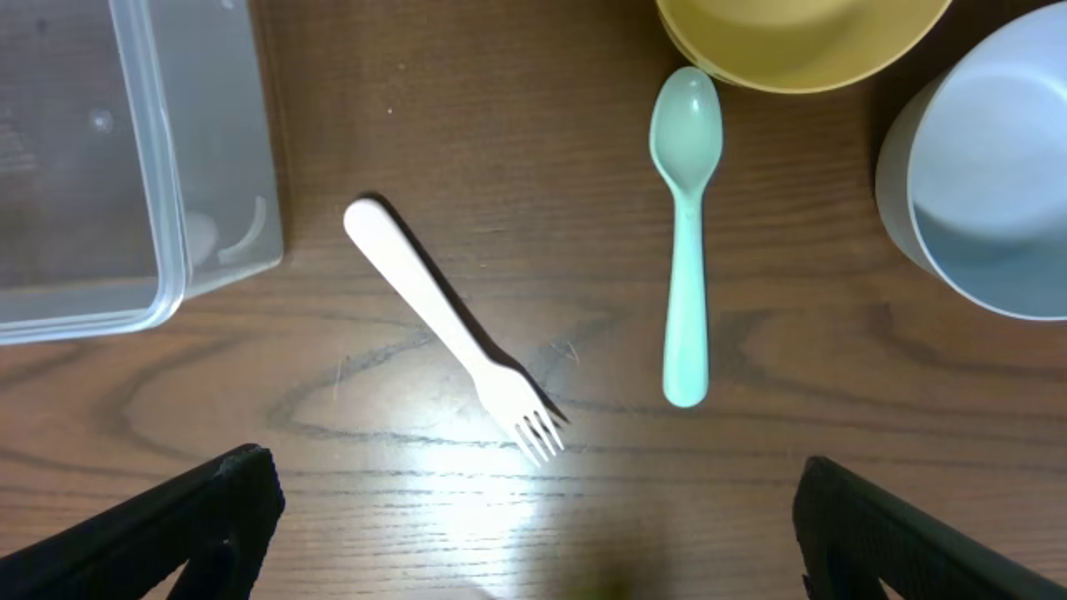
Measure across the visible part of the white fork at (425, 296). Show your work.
Actual size ≈ 16.3 cm
Edge pixels: (350, 205), (554, 452)
Size in pixels = √((554 − 350)² + (452 − 205)²) = 320 px
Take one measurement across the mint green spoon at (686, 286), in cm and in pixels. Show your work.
Actual size ≈ 16.0 cm
Edge pixels: (686, 67), (686, 405)
Size in pixels = 405 − 67 = 338 px
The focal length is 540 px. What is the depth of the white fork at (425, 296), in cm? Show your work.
Distance from the camera = focal length × actual size ÷ size in pixels = 540 × 16.3 ÷ 320 = 27.5 cm
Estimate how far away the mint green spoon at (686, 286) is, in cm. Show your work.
Distance from the camera = focal length × actual size ÷ size in pixels = 540 × 16.0 ÷ 338 = 25.6 cm
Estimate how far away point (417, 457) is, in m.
0.291
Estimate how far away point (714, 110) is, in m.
0.244
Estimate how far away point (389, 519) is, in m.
0.298
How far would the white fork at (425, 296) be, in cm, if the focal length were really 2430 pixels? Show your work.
Distance from the camera = focal length × actual size ÷ size in pixels = 2430 × 16.3 ÷ 320 = 123.8 cm
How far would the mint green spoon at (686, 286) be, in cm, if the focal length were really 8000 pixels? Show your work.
Distance from the camera = focal length × actual size ÷ size in pixels = 8000 × 16.0 ÷ 338 = 378.7 cm
